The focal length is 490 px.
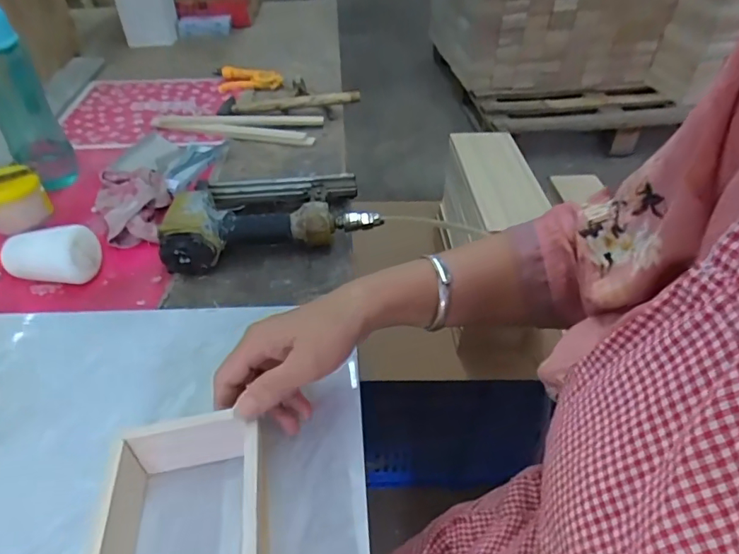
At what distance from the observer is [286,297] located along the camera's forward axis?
528 millimetres

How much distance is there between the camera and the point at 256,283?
0.544 meters

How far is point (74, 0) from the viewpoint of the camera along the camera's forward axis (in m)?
1.837

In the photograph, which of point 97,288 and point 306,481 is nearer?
point 306,481

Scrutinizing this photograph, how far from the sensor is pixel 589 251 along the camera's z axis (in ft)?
1.145

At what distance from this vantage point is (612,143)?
2099 millimetres

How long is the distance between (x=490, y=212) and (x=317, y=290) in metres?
0.468

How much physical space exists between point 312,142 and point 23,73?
40.5 cm

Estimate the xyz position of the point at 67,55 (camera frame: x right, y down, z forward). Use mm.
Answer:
(-703, -514, 1095)

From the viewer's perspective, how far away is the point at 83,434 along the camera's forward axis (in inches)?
15.24

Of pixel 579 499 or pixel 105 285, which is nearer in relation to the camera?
pixel 579 499

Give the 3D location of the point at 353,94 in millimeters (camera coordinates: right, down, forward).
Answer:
(-30, -306, 828)

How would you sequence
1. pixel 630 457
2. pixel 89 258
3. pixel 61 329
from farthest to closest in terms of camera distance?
1. pixel 89 258
2. pixel 61 329
3. pixel 630 457

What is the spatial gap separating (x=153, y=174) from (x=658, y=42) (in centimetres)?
228.3

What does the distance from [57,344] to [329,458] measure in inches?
11.14

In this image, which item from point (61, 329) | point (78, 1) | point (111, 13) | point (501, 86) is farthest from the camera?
point (501, 86)

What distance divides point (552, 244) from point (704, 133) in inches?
5.43

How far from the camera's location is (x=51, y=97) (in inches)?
37.65

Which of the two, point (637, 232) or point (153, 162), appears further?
point (153, 162)

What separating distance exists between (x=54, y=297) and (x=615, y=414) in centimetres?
57.6

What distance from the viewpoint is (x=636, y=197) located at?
0.323 meters

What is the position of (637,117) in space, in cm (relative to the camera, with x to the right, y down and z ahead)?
(110.8, -66.4, 215.1)

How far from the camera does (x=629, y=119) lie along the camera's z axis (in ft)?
7.046
